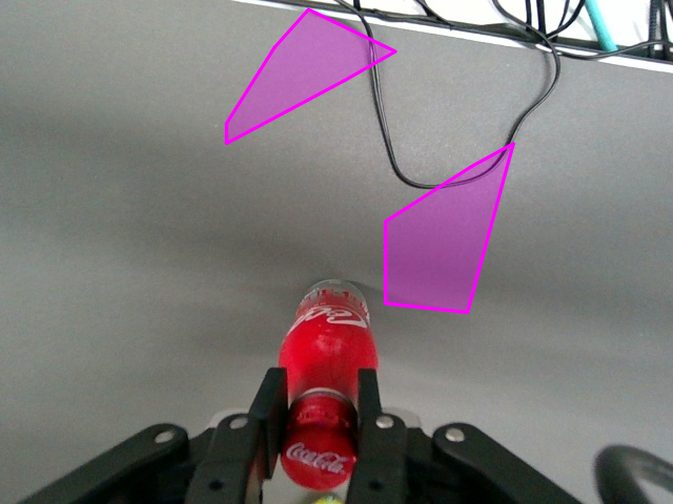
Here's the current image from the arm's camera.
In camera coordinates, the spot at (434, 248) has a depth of 33.0 cm.
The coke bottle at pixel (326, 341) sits 18.1 cm from the camera.
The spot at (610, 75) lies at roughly 31.7 cm from the camera.
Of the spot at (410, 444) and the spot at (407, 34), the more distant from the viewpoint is the spot at (407, 34).
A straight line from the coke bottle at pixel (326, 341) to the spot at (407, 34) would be 25.3 cm long.
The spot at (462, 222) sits 32.8 cm from the camera.
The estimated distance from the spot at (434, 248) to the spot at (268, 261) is 13.5 cm.
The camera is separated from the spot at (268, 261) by 32.9 cm.
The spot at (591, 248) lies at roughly 33.1 cm from the camera.
